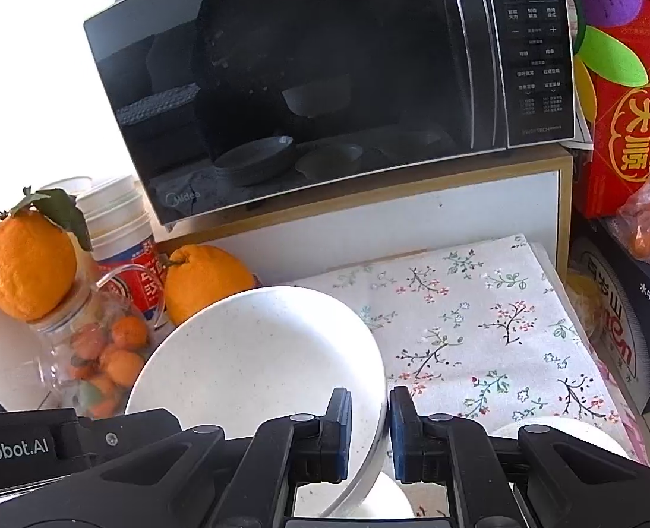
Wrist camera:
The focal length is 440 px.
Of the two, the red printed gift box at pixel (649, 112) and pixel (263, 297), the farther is the red printed gift box at pixel (649, 112).
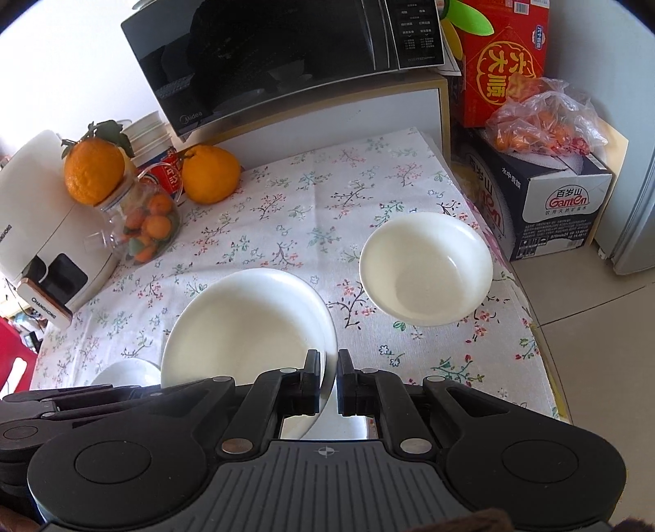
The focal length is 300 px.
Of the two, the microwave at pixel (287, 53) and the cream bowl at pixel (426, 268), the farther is the microwave.
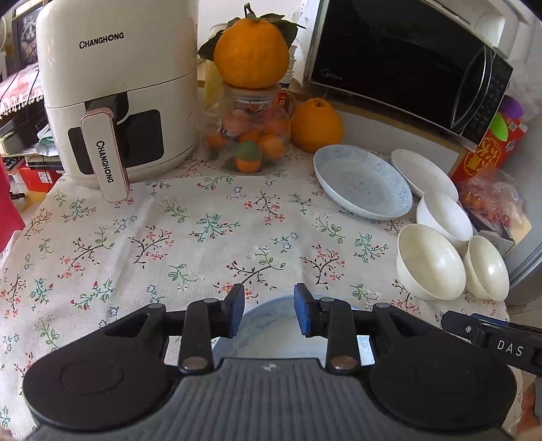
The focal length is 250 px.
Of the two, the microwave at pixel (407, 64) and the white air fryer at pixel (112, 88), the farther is the microwave.
